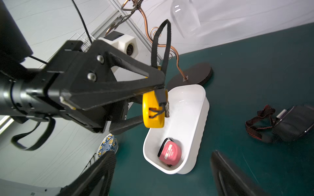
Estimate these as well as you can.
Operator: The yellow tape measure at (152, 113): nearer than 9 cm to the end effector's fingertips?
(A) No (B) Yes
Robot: (B)
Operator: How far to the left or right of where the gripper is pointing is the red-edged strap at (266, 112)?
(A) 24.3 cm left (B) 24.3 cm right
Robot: (B)
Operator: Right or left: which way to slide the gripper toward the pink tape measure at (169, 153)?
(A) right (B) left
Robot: (A)
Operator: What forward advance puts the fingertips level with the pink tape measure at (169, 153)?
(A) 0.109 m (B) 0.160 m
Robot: (B)
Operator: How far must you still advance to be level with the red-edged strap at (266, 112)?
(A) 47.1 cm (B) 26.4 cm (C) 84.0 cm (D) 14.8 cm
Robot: (D)
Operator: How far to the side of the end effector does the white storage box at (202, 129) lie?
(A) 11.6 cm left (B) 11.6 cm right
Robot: (B)
